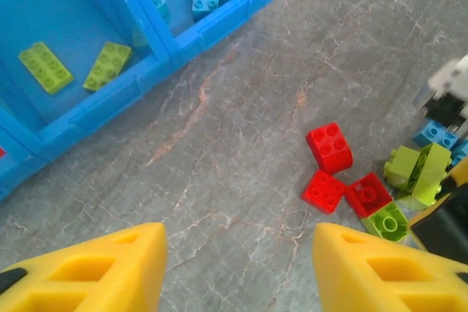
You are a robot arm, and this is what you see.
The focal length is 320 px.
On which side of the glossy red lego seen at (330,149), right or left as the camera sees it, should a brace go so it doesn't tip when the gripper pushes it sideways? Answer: right
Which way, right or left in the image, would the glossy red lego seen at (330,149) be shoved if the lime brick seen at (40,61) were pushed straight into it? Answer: right
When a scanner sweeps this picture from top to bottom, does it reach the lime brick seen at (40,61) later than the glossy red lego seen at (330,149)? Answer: no
